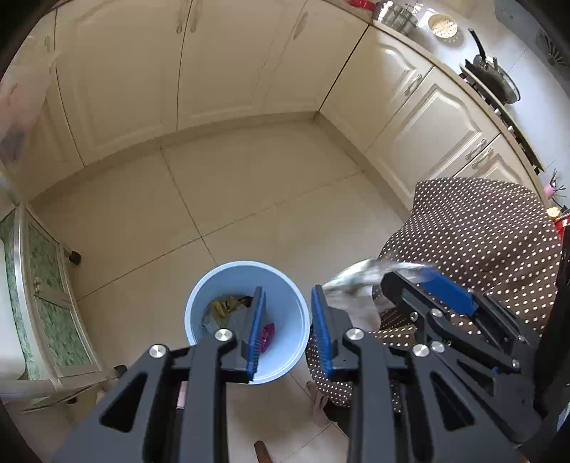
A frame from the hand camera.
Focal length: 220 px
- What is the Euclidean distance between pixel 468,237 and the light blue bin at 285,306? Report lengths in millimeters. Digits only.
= 391
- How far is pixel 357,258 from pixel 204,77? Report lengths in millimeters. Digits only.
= 935
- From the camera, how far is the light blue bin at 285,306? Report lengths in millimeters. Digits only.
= 478
